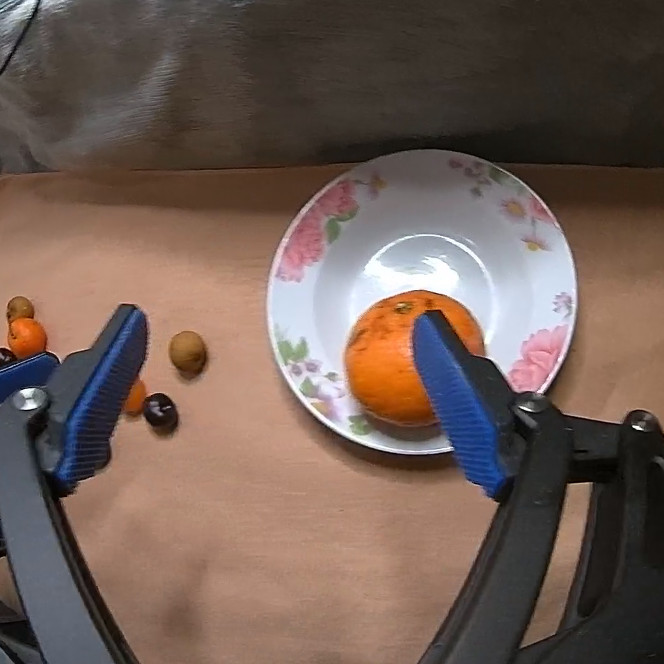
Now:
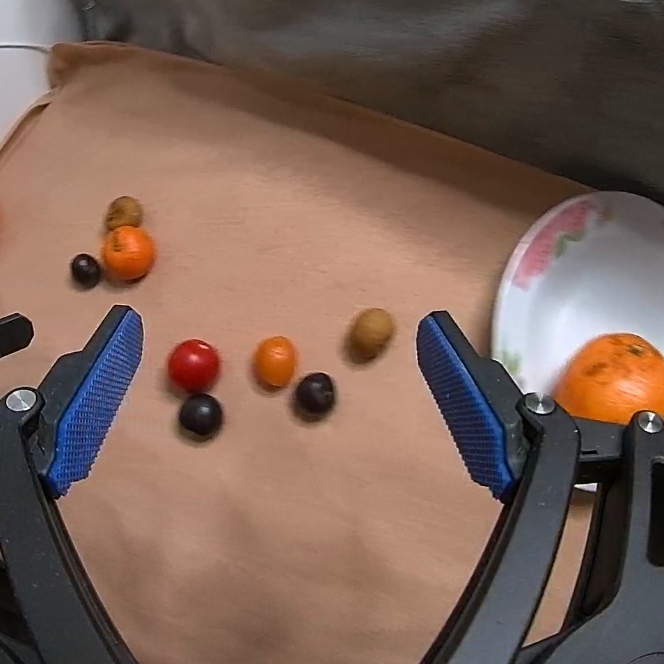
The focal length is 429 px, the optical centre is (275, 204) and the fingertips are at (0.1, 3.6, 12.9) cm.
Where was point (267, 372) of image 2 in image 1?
[127, 403]
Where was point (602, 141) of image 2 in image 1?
[332, 120]
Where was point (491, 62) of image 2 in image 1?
[190, 105]
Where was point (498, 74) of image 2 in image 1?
[201, 111]
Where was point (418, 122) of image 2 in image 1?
[191, 167]
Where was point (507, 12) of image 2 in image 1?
[171, 65]
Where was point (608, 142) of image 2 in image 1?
[337, 119]
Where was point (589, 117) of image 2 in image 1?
[299, 108]
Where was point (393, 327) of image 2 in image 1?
[203, 343]
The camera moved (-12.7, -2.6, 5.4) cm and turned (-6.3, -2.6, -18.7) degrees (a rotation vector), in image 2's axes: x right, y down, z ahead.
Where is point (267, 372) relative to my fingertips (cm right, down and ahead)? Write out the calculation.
Same point in image 1: (127, 403)
Lens distortion: too large to triangulate
Depth ≈ 23.1 cm
Right of the camera ≈ -0.5 cm
Down from the camera ≈ 9.6 cm
Offset = (right, down, depth) − fingertips = (-0.5, 9.6, 23.1) − (0.1, 3.6, 12.9) = (-0.6, 6.0, 10.2) cm
Would the fingertips close on that exact spot? no
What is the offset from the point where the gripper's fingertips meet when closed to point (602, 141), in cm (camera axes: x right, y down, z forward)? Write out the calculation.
Same point in image 1: (332, 120)
Lens distortion: too large to triangulate
Depth ≈ 19.7 cm
Right of the camera ≈ 19.3 cm
Down from the camera ≈ -3.7 cm
Offset = (right, down, depth) − fingertips = (19.3, -3.7, 19.7) − (0.1, 3.6, 12.9) = (19.2, -7.3, 6.8) cm
Would the fingertips close on that exact spot? no
